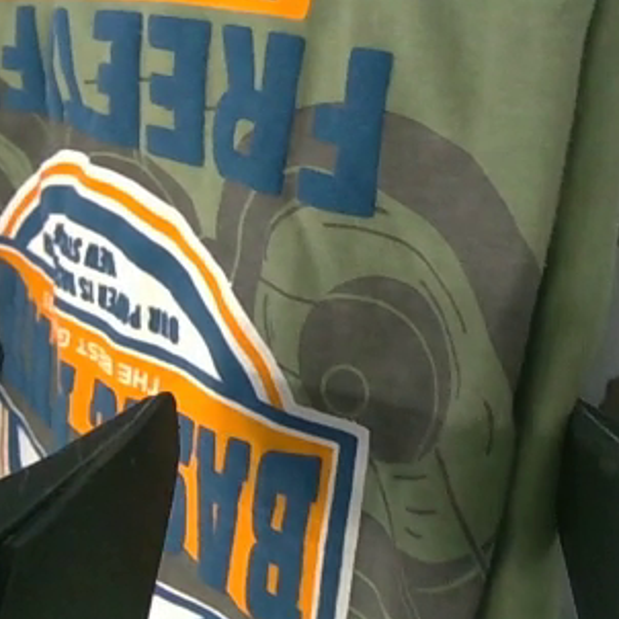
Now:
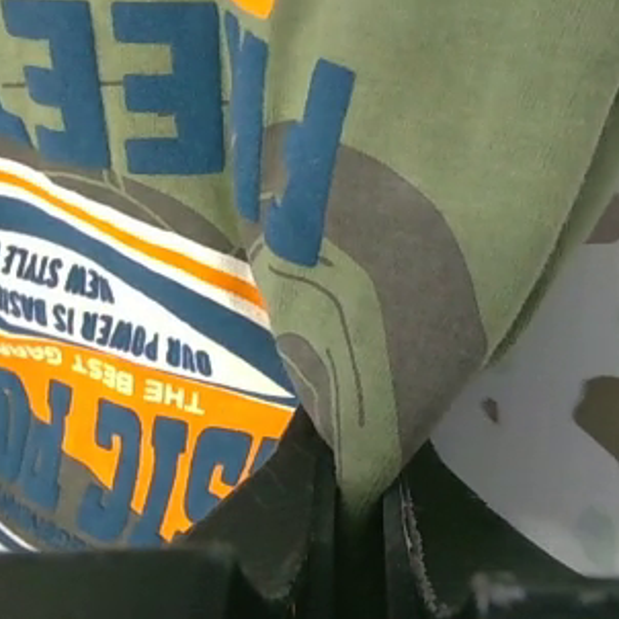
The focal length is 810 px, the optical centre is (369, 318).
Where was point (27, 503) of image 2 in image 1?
hidden
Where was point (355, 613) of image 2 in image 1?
on the gripper
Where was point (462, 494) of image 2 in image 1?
on the gripper
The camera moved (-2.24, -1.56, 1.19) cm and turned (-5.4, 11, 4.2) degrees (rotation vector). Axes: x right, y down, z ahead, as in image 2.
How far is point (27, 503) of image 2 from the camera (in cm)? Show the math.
In image 1: hidden, so can't triangulate
Depth by eye ≈ 19.1 cm
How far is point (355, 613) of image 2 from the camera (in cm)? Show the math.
In image 1: it moves with the camera, so can't triangulate
Depth by eye ≈ 9.6 cm
